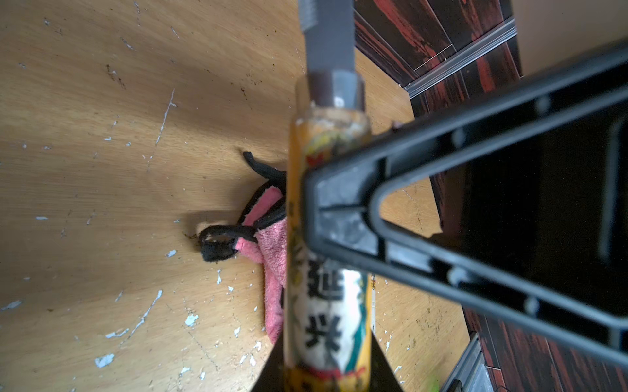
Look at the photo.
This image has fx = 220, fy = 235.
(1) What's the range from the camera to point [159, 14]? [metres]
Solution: Point [159, 14] sits about 0.224 metres away.
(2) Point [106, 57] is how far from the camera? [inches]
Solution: It's 7.2 inches away.
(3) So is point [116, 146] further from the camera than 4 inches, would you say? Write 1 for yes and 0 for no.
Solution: 1
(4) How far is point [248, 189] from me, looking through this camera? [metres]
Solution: Looks like 0.242 metres.
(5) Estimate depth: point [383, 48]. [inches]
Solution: Its depth is about 22.9 inches.
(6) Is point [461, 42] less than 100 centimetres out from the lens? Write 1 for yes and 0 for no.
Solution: 1
